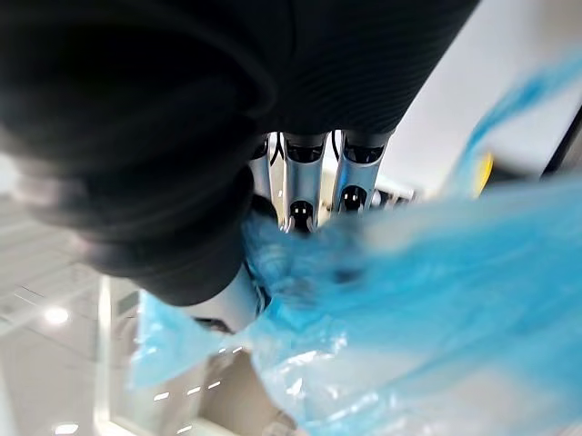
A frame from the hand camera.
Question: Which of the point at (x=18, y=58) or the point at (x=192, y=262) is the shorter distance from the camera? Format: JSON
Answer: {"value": "point at (x=18, y=58)"}

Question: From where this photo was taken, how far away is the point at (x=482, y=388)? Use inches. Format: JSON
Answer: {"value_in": 4}

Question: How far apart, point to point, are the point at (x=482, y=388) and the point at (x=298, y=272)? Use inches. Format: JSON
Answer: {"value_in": 3}

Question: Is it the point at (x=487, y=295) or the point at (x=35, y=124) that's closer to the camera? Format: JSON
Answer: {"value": "point at (x=35, y=124)"}

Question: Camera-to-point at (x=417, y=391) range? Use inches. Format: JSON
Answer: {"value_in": 4}

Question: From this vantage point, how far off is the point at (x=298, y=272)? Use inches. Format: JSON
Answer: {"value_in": 4}

